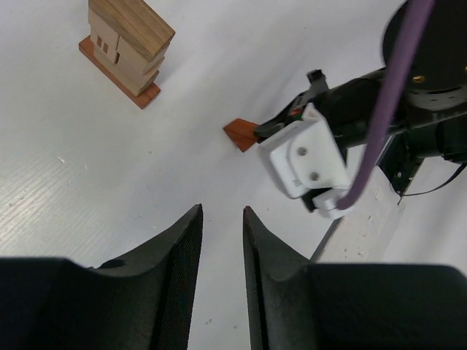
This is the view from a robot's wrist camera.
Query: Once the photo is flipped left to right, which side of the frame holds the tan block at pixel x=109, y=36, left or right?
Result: right
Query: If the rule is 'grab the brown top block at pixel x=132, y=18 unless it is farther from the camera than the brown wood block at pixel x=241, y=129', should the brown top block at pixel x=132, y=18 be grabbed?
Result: yes
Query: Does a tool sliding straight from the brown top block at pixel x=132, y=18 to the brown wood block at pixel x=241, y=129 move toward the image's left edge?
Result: no
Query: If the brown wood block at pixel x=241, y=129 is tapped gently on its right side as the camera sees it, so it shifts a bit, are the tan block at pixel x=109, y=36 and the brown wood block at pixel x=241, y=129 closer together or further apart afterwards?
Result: closer together
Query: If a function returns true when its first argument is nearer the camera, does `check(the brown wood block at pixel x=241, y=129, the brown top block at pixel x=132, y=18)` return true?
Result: no
